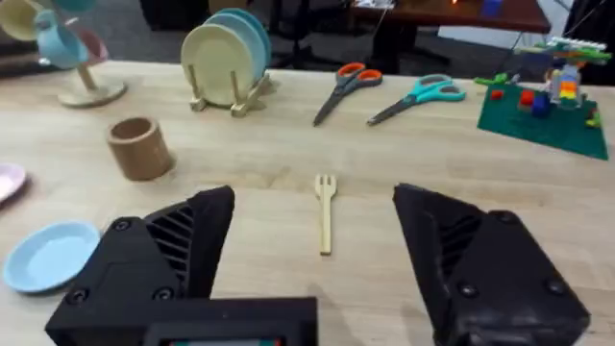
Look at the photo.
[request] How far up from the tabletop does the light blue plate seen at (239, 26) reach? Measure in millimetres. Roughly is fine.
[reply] around 118 mm
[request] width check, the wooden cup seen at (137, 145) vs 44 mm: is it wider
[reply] yes
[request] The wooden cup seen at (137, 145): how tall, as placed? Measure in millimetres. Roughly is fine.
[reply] around 57 mm
